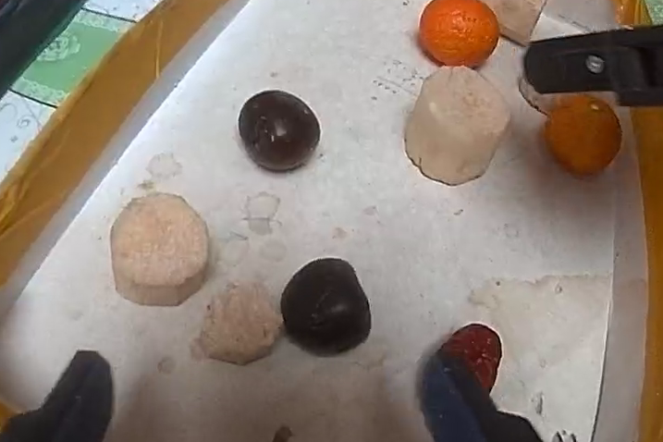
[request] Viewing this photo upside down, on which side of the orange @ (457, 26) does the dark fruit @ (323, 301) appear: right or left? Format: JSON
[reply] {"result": "right"}
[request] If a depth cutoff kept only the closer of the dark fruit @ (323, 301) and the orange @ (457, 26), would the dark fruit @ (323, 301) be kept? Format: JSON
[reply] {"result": "yes"}
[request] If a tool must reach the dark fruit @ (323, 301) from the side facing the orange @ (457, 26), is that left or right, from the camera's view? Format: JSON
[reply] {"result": "right"}
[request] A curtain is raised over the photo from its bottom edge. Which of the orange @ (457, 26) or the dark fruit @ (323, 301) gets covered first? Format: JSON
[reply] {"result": "the dark fruit"}
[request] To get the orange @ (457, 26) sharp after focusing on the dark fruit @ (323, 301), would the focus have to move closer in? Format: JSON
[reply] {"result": "no"}
